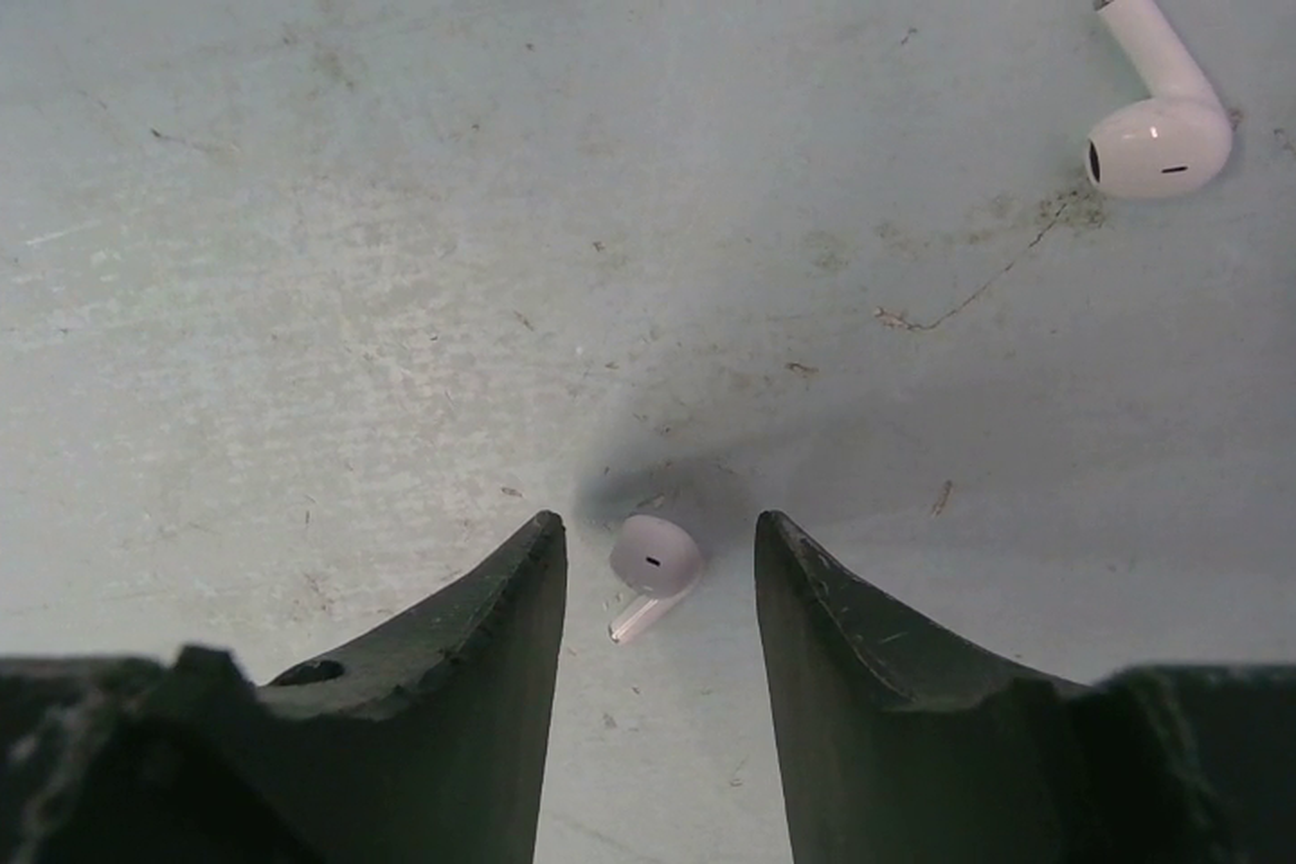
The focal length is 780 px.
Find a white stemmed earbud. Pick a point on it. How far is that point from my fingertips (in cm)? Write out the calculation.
Where the fingertips would meet: pixel (655, 526), depth ≈ 14.9 cm
White stemmed earbud: pixel (656, 557), depth ≈ 14.6 cm
Ahead = object depth − fingertip depth = 14.6 − 14.9 = -0.3 cm
Right of the fingertips ≈ 0.0 cm
Down from the fingertips ≈ 0.5 cm
Distance = √(ahead² + right² + down²) = √((-0.3)² + 0.0² + 0.5²) = 0.6 cm
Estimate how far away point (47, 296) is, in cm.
15.3
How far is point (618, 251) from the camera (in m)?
0.136
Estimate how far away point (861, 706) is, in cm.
6.8
